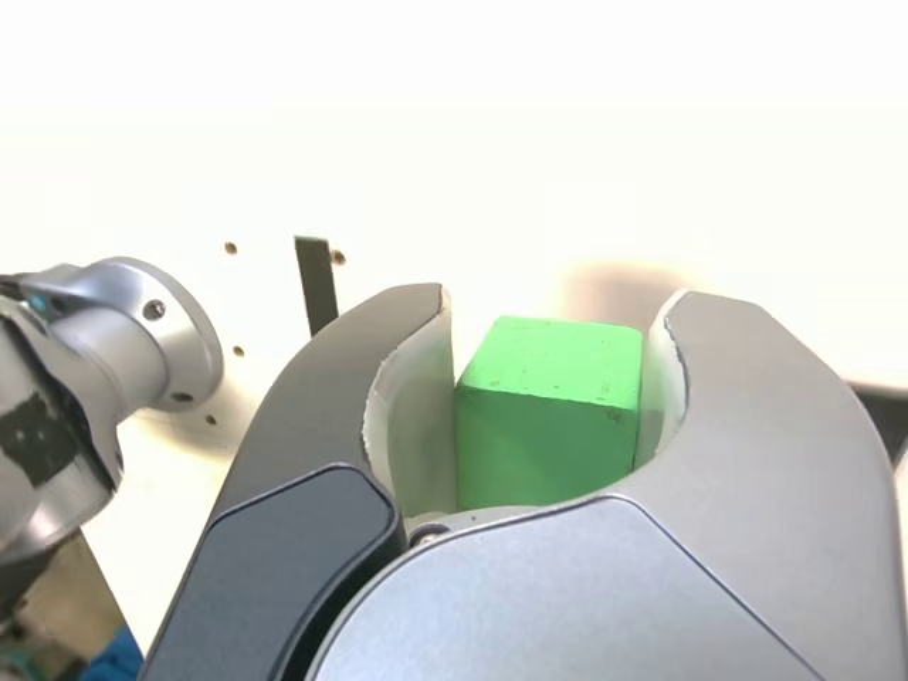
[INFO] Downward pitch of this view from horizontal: 56 degrees
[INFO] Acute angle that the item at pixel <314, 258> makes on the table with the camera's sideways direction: 88 degrees
